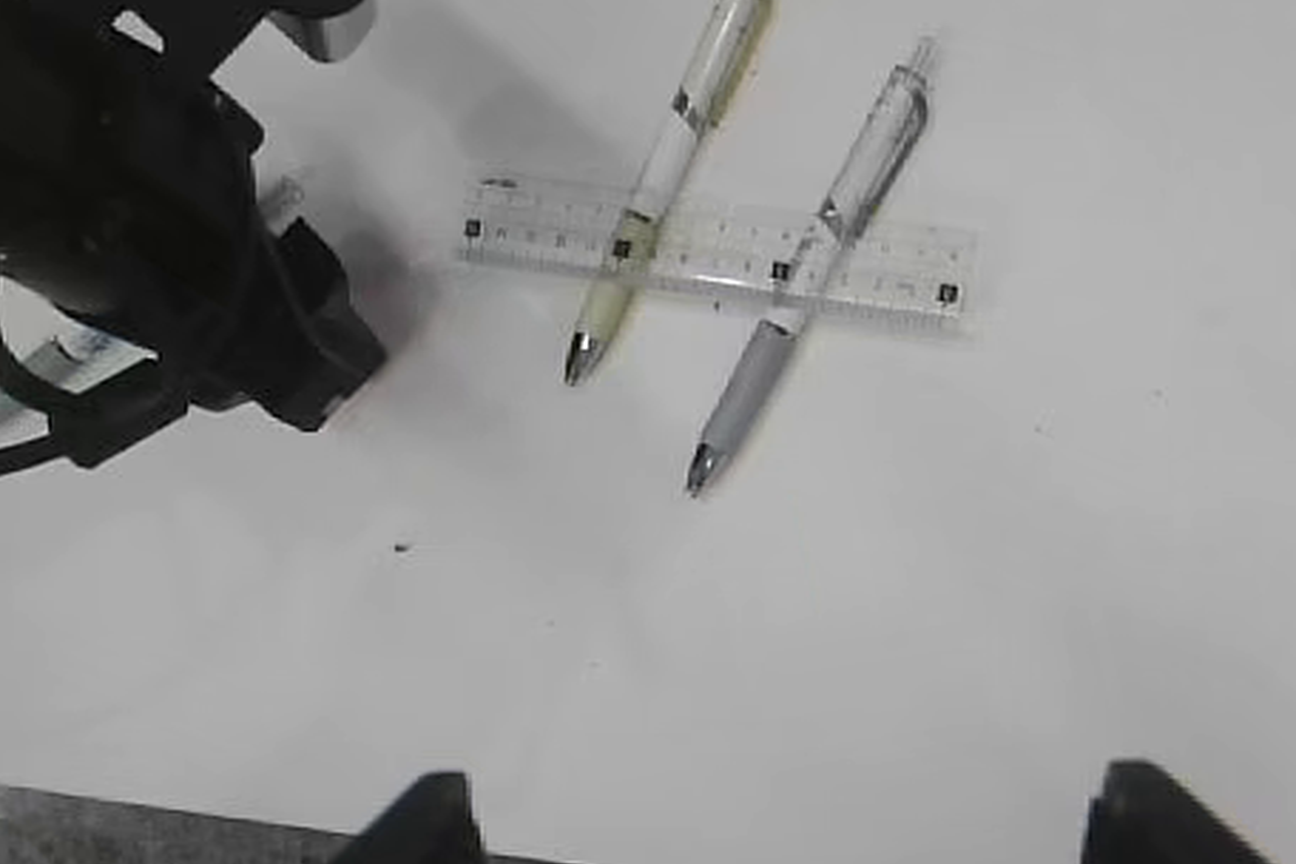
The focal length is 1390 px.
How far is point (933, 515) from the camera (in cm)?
39.4
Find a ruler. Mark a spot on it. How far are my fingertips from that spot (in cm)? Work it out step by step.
Where the fingertips would meet: at (773, 806), depth: about 12.1 cm
Ruler: at (905, 277), depth: about 40.2 cm
Ahead = object depth - fingertip depth = 40.2 - 12.1 = 28.1 cm
Right of the fingertips: about 3.5 cm
Down from the fingertips: about -9.4 cm
Total distance = sqrt(ahead^2 + right^2 + down^2) = sqrt(28.1^2 + 3.5^2 + (-9.4)^2) = 29.8 cm
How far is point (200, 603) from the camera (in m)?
0.454
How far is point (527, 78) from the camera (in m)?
0.446
